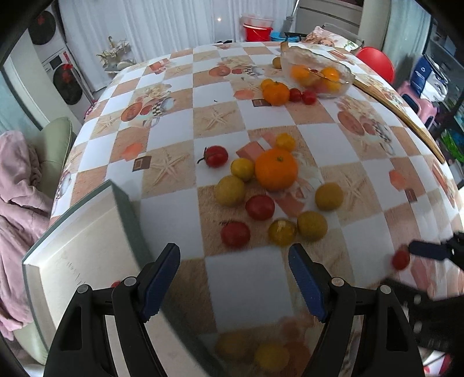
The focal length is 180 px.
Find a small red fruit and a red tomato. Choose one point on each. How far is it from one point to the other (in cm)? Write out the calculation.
Small red fruit: pixel (215, 156), depth ≈ 16.4 cm
Red tomato: pixel (260, 207), depth ≈ 14.0 cm
Gap across the image ≈ 6.0 cm
Depth gap = 16.4 - 14.0 = 2.4 cm
Straight-line distance = √(gap across the image² + depth gap²) = √(6.0² + 2.4²) = 6.5 cm
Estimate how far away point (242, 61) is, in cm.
29.2
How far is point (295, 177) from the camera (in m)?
0.147
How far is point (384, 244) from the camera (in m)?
0.130
